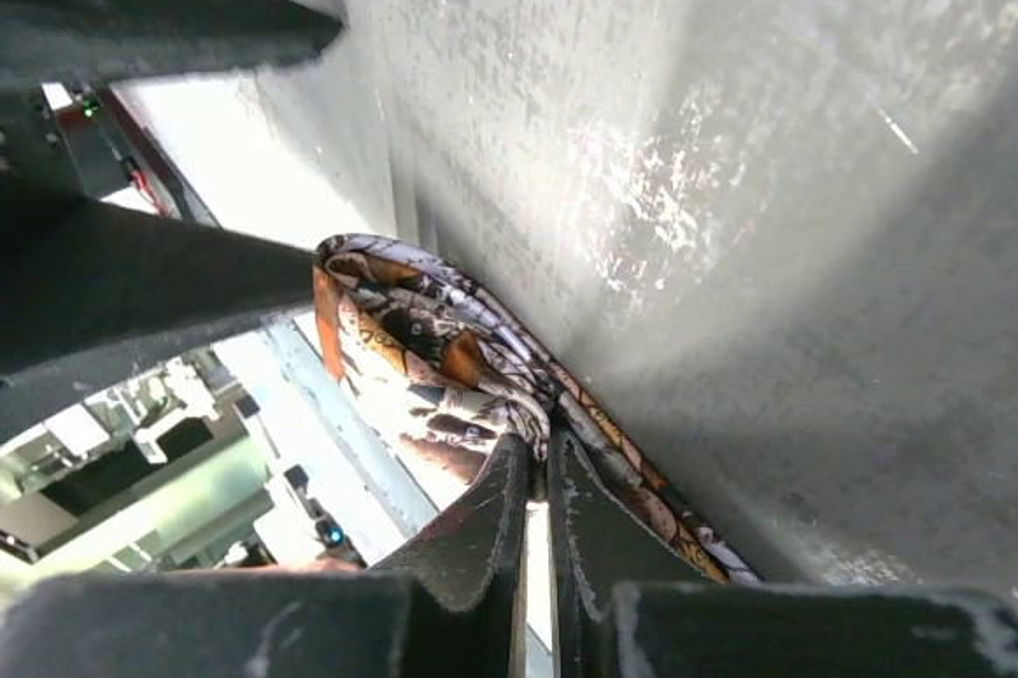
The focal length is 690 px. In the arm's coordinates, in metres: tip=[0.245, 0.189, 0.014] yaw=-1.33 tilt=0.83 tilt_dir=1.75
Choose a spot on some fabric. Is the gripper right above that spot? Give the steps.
Fabric: at (442, 370)
Where the gripper would land: (566, 427)
Gap right in the image ≈ -0.017 m
Gap up in the image ≈ 0.018 m
Image right, in the arm's axes = (cos(yaw), sin(yaw)) = (cos(-1.33), sin(-1.33)) = (0.238, -0.971)
Image up, in the arm's axes = (-sin(yaw), cos(yaw)) = (0.971, 0.238)
Move = gap right * image right + gap up * image up = -0.017 * (0.238, -0.971) + 0.018 * (0.971, 0.238) = (0.013, 0.021) m
Goal = tip + move = (0.245, 0.189) + (0.013, 0.021) = (0.258, 0.210) m
Length of the move = sqrt(0.013^2 + 0.021^2) = 0.025 m
Lined up (within 0.02 m)? 0.025 >= 0.02, so no
